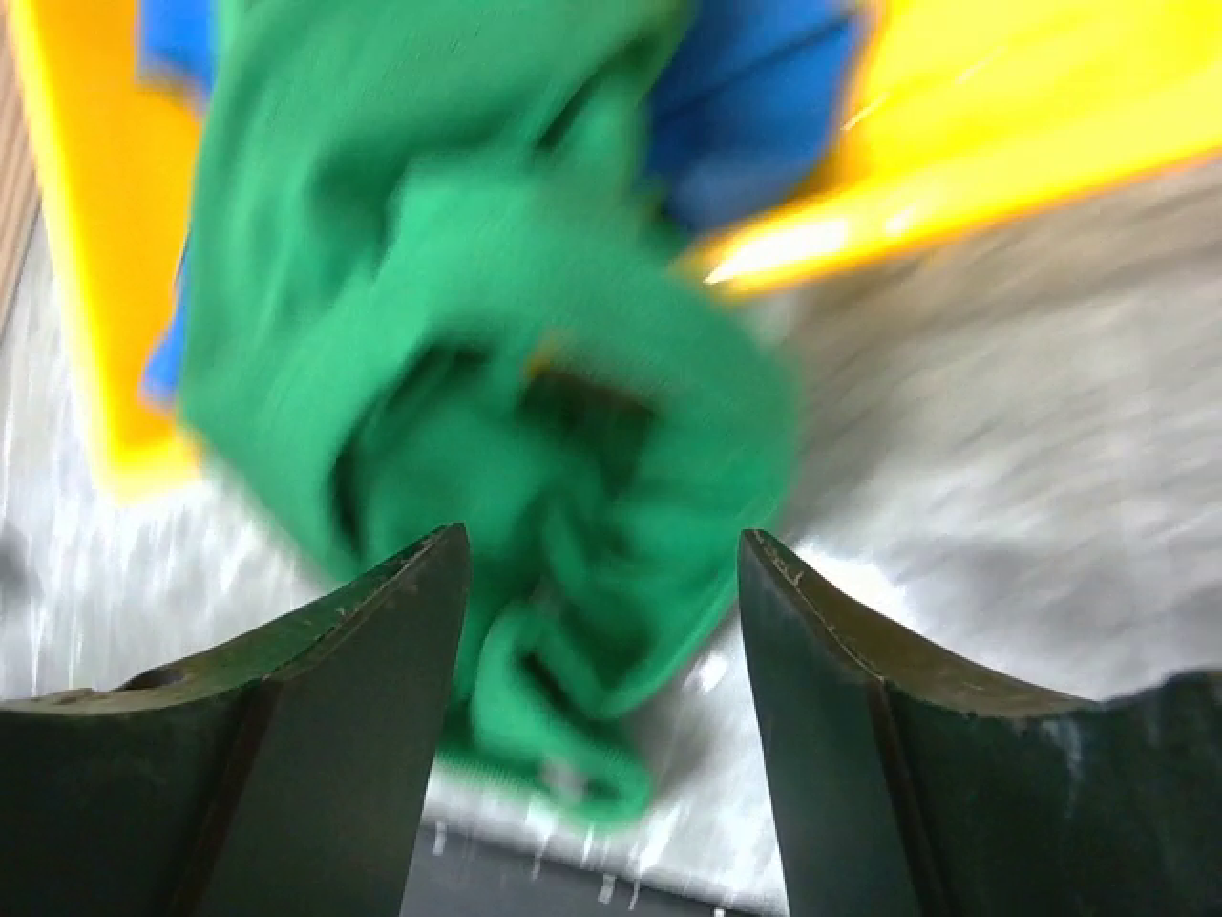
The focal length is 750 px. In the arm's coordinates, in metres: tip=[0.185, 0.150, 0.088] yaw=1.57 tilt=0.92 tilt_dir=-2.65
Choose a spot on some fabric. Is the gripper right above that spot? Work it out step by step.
Fabric: pixel (409, 237)
Going straight down, the gripper lands at: (743, 501)
Offset right in the image ≈ -0.040 m
Offset up in the image ≈ 0.063 m
Image right, in the arm's axes = (cos(yaw), sin(yaw)) = (cos(1.57), sin(1.57)) = (0.001, 1.000)
Image up, in the arm's axes = (-sin(yaw), cos(yaw)) = (-1.000, 0.001)
Move = offset right · image right + offset up · image up = -0.040 · (0.001, 1.000) + 0.063 · (-1.000, 0.001) = (-0.063, -0.040) m
New position = tip + move = (0.185, 0.150) + (-0.063, -0.040) = (0.122, 0.110) m
Distance to move = √((-0.063)² + (-0.040)²) = 0.075 m
Lined up (within 0.02 m)? 0.075 ≥ 0.02, so no
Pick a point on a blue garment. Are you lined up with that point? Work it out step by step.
Blue garment: pixel (745, 104)
Going straight down, the gripper lands at: (743, 501)
Offset right in the image ≈ -0.001 m
Offset up in the image ≈ 0.106 m
Image right, in the arm's axes = (cos(yaw), sin(yaw)) = (cos(1.57), sin(1.57)) = (0.001, 1.000)
Image up, in the arm's axes = (-sin(yaw), cos(yaw)) = (-1.000, 0.001)
Move = offset right · image right + offset up · image up = -0.001 · (0.001, 1.000) + 0.106 · (-1.000, 0.001) = (-0.106, -0.001) m
New position = tip + move = (0.185, 0.150) + (-0.106, -0.001) = (0.079, 0.149) m
Distance to move = √((-0.106)² + (-0.001)²) = 0.106 m
Lined up (within 0.02 m)? 0.106 ≥ 0.02, so no
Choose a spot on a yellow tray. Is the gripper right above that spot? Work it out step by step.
Yellow tray: pixel (995, 113)
Going straight down, the gripper lands at: (743, 501)
Offset right in the image ≈ 0.058 m
Offset up in the image ≈ 0.096 m
Image right, in the arm's axes = (cos(yaw), sin(yaw)) = (cos(1.57), sin(1.57)) = (0.001, 1.000)
Image up, in the arm's axes = (-sin(yaw), cos(yaw)) = (-1.000, 0.001)
Move = offset right · image right + offset up · image up = 0.058 · (0.001, 1.000) + 0.096 · (-1.000, 0.001) = (-0.096, 0.058) m
New position = tip + move = (0.185, 0.150) + (-0.096, 0.058) = (0.089, 0.208) m
Distance to move = √((-0.096)² + 0.058²) = 0.112 m
Lined up (within 0.02 m)? 0.112 ≥ 0.02, so no
